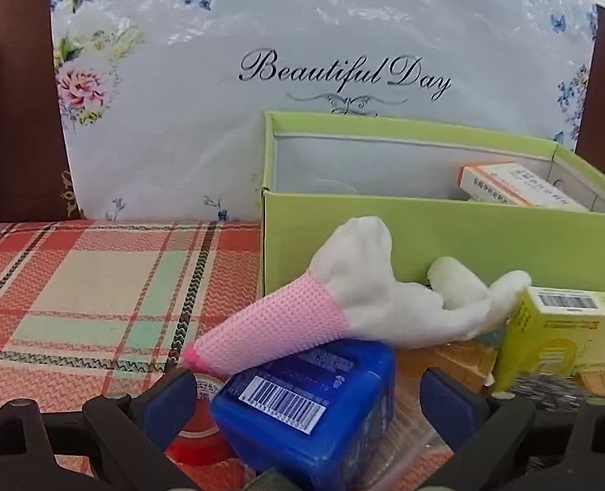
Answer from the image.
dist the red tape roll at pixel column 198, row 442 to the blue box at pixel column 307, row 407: 0.060 m
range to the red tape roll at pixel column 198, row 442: 0.166 m
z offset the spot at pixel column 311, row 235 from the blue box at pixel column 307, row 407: 0.074 m
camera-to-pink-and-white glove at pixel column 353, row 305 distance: 0.148 m
